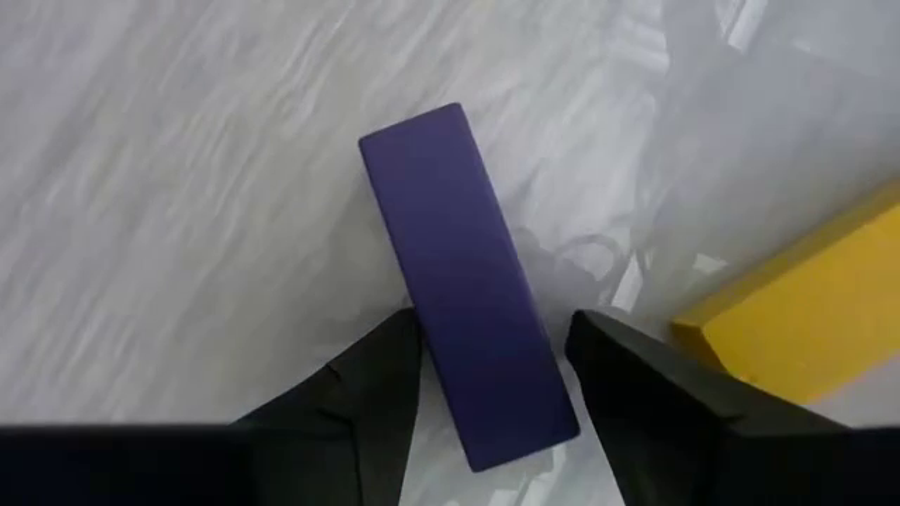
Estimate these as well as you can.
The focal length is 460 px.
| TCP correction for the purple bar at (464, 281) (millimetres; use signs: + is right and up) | -7, 20 |
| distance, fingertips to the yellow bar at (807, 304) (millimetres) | 63 |
